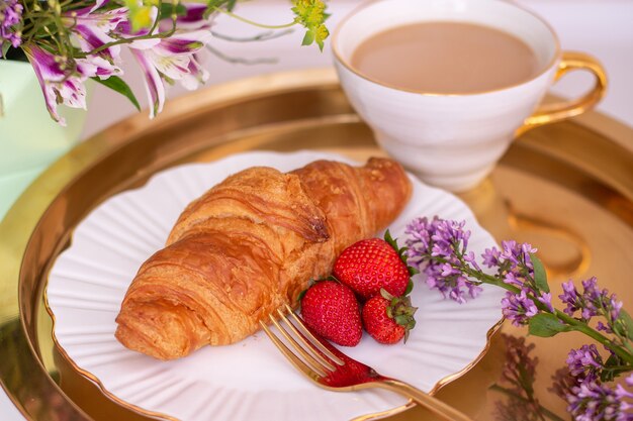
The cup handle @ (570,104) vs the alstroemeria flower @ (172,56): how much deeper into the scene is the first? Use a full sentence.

The depth gap between the alstroemeria flower @ (172,56) and the farther cup handle @ (570,104) is 9.6 cm.

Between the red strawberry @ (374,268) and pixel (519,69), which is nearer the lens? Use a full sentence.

Between pixel (519,69) and the red strawberry @ (374,268), the lens is nearest to the red strawberry @ (374,268).

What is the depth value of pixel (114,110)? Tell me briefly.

The z-distance from the camera to pixel (114,110) is 70.1 cm.

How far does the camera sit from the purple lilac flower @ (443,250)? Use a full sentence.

The purple lilac flower @ (443,250) lies at roughly 49.3 cm from the camera.

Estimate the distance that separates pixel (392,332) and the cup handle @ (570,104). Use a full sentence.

distance from pixel (392,332) to the cup handle @ (570,104) is roughly 18.7 cm

